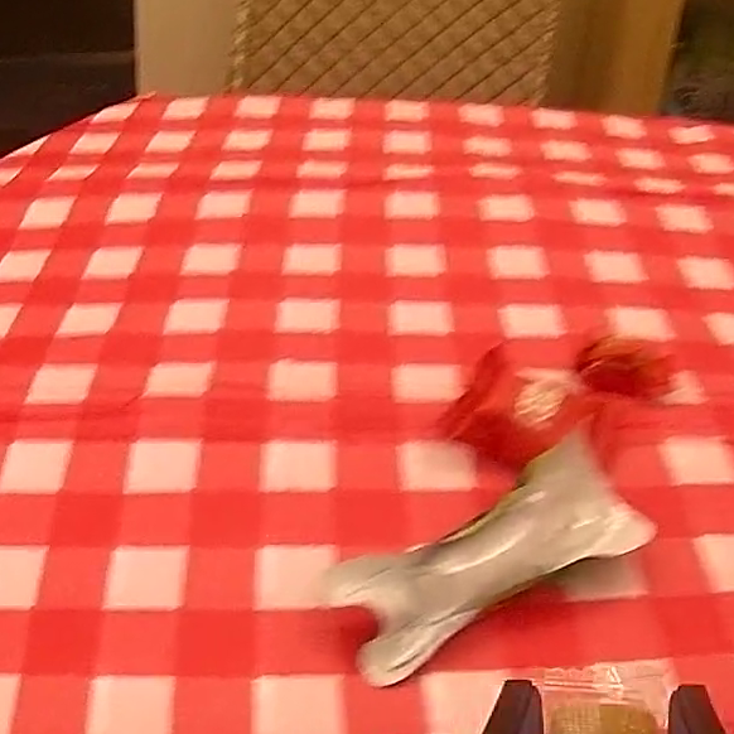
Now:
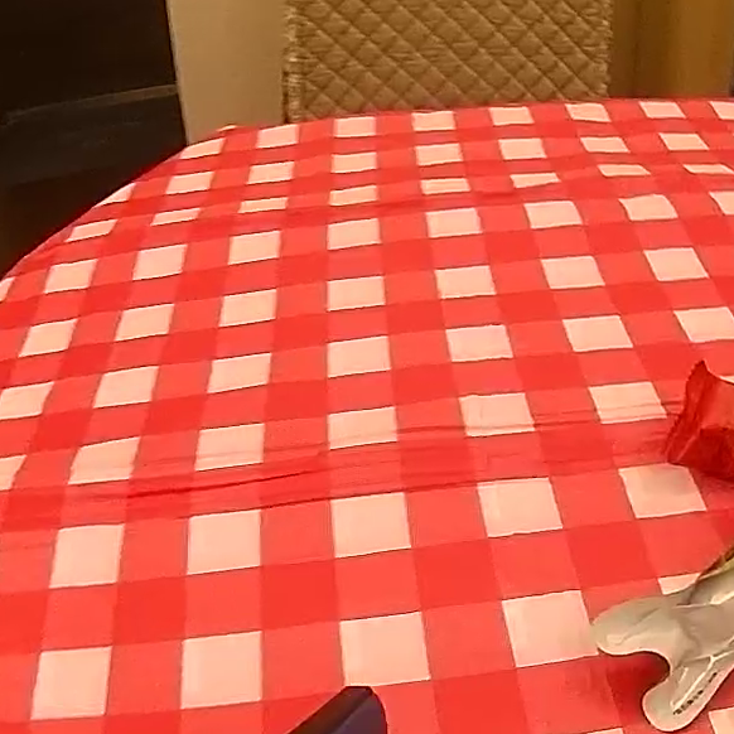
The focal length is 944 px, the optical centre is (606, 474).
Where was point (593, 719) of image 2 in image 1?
[313, 664]
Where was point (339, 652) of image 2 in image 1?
[107, 575]
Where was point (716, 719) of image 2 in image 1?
[429, 680]
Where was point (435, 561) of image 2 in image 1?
[209, 505]
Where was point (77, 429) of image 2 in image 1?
out of view
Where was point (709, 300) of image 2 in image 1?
[539, 298]
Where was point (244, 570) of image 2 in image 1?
[44, 494]
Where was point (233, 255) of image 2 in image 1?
[114, 212]
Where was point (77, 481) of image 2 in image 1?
out of view
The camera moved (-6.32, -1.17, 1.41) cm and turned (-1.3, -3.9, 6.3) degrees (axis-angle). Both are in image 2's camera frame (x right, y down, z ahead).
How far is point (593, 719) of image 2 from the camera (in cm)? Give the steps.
In image 1: (313, 664)
Lens distortion: too large to triangulate
Estimated depth ≈ 28.2 cm
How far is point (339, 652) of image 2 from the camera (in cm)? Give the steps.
In image 1: (107, 575)
Lens distortion: too large to triangulate
Estimated depth ≈ 29.4 cm
